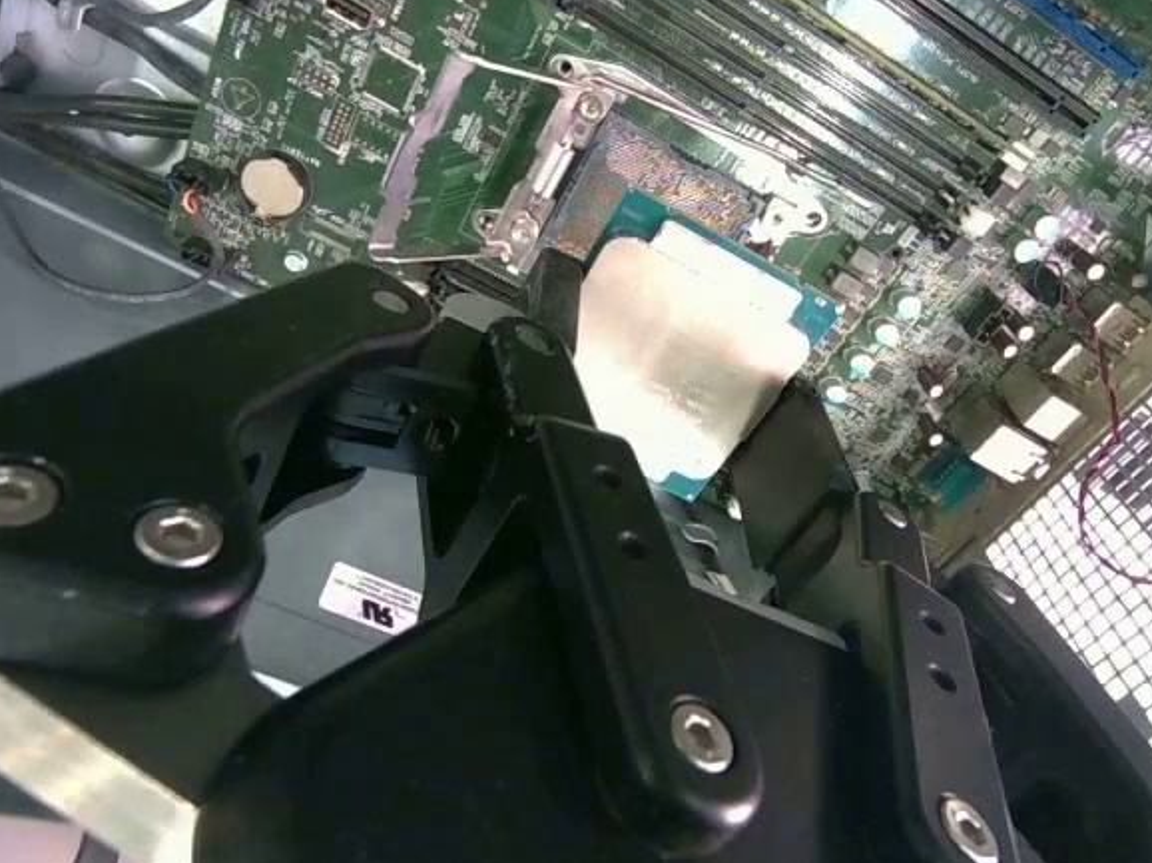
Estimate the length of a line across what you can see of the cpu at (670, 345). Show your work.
Actual size: about 4.2 cm
Endpoints: (582, 288), (768, 409)
Size in pixels = sqrt((768 - 582)^2 + (409 - 288)^2) = 222 px
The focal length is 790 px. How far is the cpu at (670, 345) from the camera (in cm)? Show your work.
Distance = focal length * actual size / size in pixels = 790 * 4.2 / 222 = 14.9 cm
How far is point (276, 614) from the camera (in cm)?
18.9
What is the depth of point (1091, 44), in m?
0.232
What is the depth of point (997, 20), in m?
0.233
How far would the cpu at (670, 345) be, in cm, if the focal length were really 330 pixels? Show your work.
Distance = focal length * actual size / size in pixels = 330 * 4.2 / 222 = 6.2 cm
